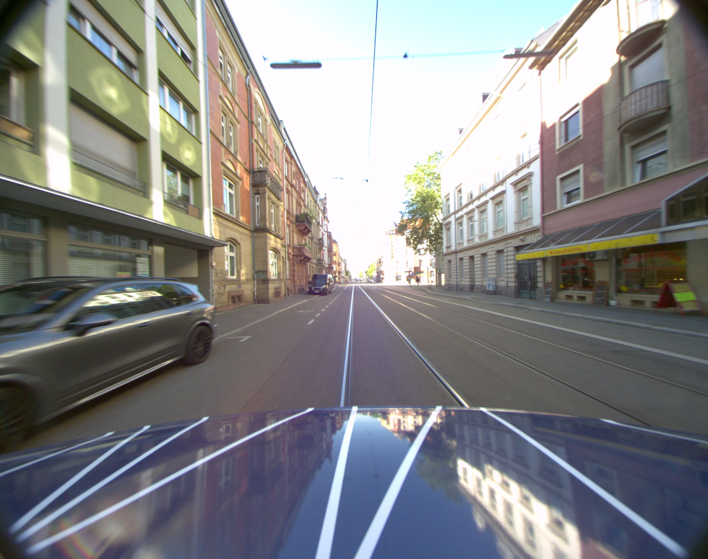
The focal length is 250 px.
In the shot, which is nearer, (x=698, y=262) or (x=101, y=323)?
(x=101, y=323)

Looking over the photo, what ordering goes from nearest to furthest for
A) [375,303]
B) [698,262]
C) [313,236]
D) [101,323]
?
[101,323] → [698,262] → [375,303] → [313,236]

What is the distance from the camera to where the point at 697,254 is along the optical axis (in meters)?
7.99

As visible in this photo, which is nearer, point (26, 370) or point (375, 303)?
point (26, 370)

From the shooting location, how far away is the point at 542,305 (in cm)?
1269

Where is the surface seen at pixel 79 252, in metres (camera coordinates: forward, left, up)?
(6.25, 6.94, 0.74)

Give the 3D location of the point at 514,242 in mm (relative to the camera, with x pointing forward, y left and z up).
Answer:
(16924, -10849, 2706)

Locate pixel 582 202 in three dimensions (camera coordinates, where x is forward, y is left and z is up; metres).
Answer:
(11.96, -10.92, 3.83)

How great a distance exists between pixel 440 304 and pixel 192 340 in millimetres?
13505

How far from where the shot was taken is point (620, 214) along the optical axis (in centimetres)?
1025

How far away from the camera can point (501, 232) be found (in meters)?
18.7

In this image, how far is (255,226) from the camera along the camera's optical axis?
1699 centimetres

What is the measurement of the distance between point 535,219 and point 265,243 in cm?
1715

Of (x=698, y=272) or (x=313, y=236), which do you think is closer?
(x=698, y=272)

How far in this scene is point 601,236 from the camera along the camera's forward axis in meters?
9.93

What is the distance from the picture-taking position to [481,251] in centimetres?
2162

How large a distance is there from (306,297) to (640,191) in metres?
22.6

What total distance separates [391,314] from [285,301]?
11.3 m

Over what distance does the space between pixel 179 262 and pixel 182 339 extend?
9.24 m

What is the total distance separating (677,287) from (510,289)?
9399 millimetres

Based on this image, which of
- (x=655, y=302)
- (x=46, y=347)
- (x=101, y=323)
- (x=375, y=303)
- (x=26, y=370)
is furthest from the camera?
(x=375, y=303)

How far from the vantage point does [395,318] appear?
1042 centimetres

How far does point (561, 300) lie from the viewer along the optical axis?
44.3 feet
